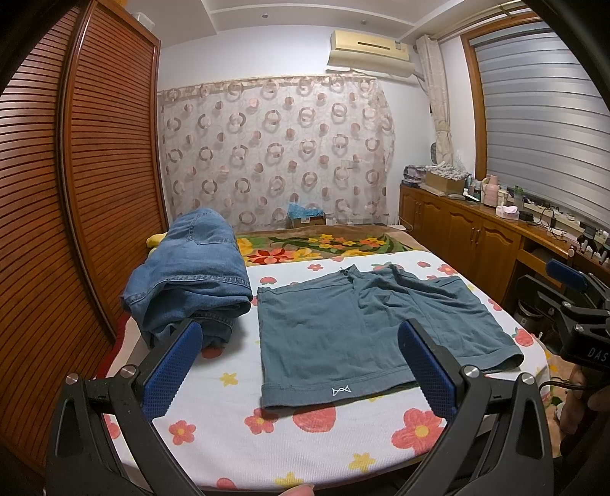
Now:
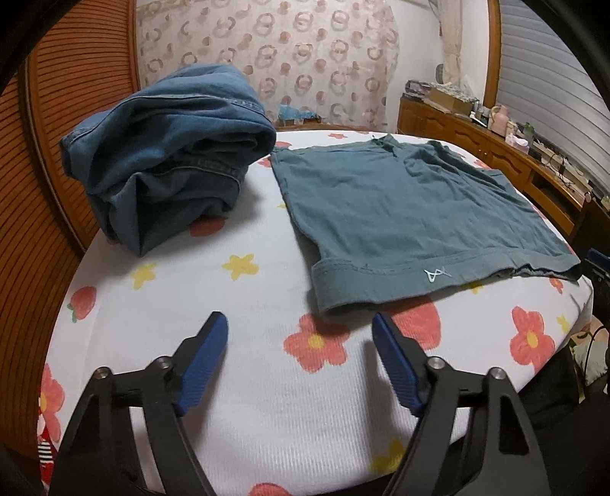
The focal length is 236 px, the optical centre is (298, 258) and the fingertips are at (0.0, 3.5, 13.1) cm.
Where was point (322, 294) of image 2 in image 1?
[263, 399]
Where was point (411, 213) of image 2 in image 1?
[343, 346]
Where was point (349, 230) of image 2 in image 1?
[292, 362]
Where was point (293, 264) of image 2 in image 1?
[257, 380]
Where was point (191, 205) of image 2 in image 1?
[202, 339]
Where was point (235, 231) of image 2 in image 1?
[228, 357]
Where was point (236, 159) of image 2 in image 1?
[227, 314]
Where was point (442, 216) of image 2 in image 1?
[369, 344]
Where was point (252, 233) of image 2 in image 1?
[237, 359]
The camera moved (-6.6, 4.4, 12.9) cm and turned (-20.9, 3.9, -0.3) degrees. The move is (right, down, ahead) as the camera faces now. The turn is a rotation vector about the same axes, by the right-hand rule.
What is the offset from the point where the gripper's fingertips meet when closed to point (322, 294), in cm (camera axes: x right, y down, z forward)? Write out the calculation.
Same point in image 1: (263, 399)
Lens distortion: too large to triangulate
Estimated depth: about 12.2 cm
Right of the camera = (x - centre x) * depth / focal length = (322 - 298) * 12.2 / 236 = 1.2 cm
Down from the camera = (y - centre y) * depth / focal length = (294 - 258) * 12.2 / 236 = 1.9 cm
Offset = (right, down, depth) - fingertips = (1.2, 1.9, 12.2) - (0.0, 3.5, 13.1) = (1.2, -1.6, -0.9) cm
Would closing now pinch that exact spot? maybe
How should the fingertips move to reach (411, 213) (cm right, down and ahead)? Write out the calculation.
Same point in image 1: (343, 346)
Lens distortion: too large to triangulate
Estimated depth: about 19.5 cm
Right of the camera: about 10.4 cm
Down from the camera: about -4.1 cm
Offset = (right, down, depth) - fingertips = (10.4, -4.1, 19.5) - (0.0, 3.5, 13.1) = (10.4, -7.6, 6.4) cm
Would closing now pinch that exact spot? no
